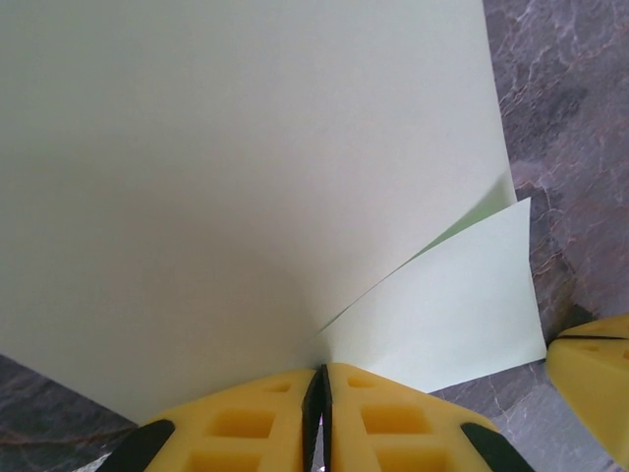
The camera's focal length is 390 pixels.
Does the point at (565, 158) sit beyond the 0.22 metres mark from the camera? no
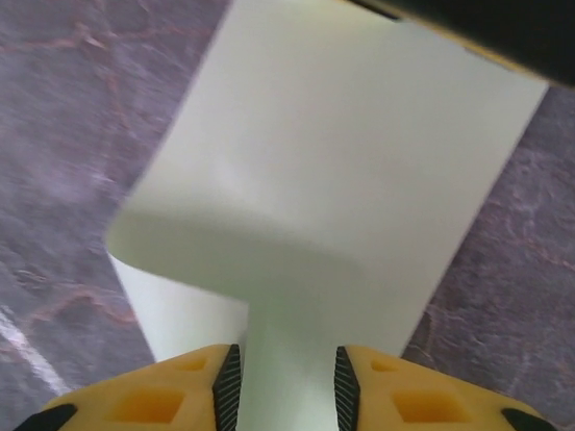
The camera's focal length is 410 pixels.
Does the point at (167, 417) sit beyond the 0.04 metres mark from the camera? yes
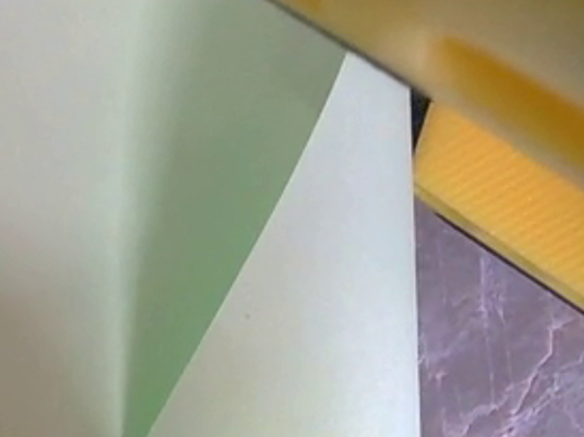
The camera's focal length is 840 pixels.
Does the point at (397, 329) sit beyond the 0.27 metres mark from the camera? no
